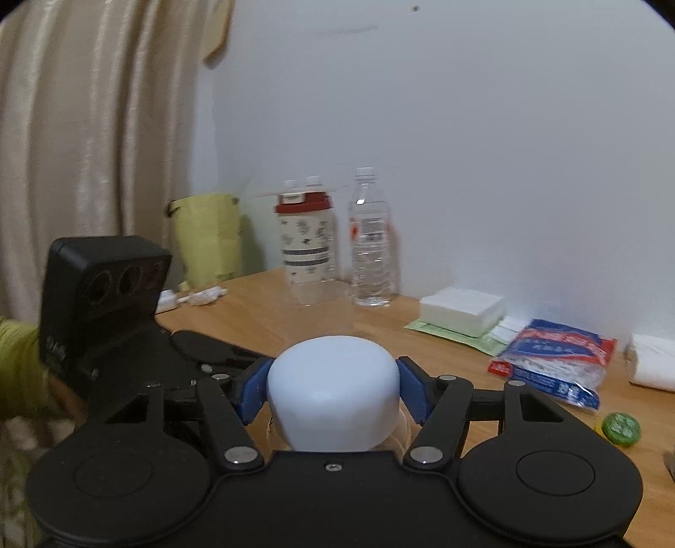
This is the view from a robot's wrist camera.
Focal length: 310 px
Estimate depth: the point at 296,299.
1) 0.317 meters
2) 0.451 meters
1
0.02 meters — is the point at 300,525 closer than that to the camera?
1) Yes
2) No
2
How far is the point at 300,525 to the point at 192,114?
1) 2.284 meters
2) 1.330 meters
2
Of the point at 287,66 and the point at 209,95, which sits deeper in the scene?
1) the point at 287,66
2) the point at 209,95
2
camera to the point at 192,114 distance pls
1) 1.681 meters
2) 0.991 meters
2
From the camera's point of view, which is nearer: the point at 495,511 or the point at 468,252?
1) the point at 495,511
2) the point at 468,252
1
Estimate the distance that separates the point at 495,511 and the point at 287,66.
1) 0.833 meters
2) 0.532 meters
1
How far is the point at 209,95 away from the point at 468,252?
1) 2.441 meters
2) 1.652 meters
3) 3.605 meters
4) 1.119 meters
4
